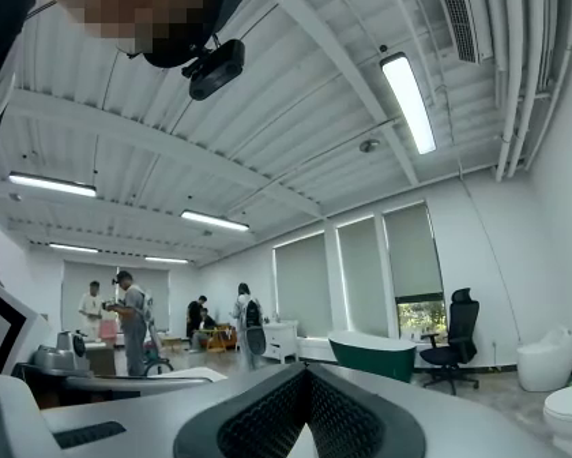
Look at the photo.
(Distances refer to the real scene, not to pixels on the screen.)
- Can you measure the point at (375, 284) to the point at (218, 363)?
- 330 centimetres.
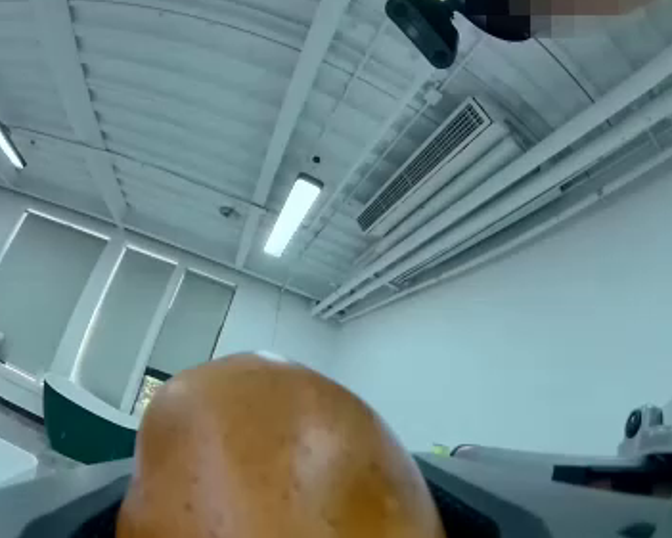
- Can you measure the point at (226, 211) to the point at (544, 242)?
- 227 centimetres.
